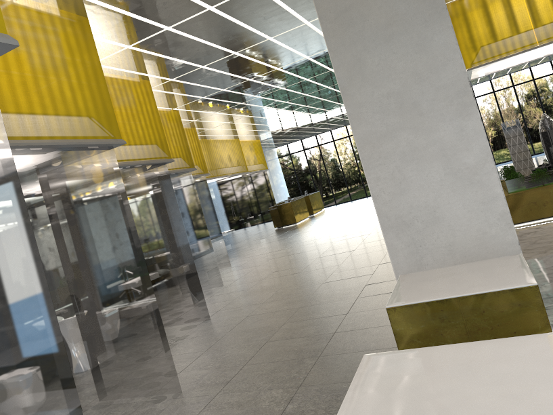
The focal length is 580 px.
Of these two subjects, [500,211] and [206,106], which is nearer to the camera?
[500,211]

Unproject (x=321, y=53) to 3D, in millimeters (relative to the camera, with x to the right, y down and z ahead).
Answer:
(1226, -4350, 17197)

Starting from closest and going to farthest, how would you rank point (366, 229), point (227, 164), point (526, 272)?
point (526, 272) → point (366, 229) → point (227, 164)

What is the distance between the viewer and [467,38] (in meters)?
16.1

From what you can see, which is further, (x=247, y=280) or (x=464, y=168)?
(x=247, y=280)

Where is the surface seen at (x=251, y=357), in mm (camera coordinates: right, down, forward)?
(-435, 2474, 9785)

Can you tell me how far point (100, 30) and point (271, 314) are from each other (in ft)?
22.7

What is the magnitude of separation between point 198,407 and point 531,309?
420 cm

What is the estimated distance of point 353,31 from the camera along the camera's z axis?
901 cm

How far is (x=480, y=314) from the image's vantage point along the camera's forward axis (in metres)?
5.99

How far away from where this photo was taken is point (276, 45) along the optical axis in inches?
568

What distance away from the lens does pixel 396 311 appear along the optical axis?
618 cm

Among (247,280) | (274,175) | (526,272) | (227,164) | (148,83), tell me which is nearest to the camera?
(526,272)

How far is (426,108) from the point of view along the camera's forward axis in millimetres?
8876

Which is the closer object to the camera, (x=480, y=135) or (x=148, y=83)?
(x=480, y=135)

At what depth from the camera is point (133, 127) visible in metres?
12.3

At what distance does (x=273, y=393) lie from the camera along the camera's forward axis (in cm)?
782

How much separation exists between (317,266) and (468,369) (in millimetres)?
14253

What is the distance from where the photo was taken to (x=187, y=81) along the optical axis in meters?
15.0

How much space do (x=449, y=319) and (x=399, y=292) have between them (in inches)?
29.0

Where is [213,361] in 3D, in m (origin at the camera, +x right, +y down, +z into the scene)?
(-1.08, 2.65, 10.00)

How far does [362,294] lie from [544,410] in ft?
31.0

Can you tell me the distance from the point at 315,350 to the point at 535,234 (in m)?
7.67
